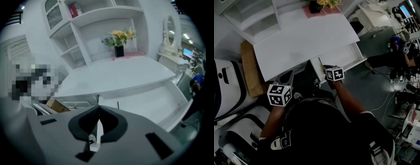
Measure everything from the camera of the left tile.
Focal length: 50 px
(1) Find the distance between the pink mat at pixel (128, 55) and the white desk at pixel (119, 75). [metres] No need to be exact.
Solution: 0.43m
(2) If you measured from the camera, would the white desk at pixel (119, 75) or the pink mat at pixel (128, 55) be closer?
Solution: The closer one is the white desk.
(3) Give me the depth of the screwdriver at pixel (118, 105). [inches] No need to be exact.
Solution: The camera is 11in from the screwdriver at pixel (118, 105).
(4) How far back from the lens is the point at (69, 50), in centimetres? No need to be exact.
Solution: The point at (69, 50) sits about 39cm away.
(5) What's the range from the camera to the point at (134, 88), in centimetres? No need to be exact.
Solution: Somewhere near 20cm.
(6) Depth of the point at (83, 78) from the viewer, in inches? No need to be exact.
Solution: Close to 15in.
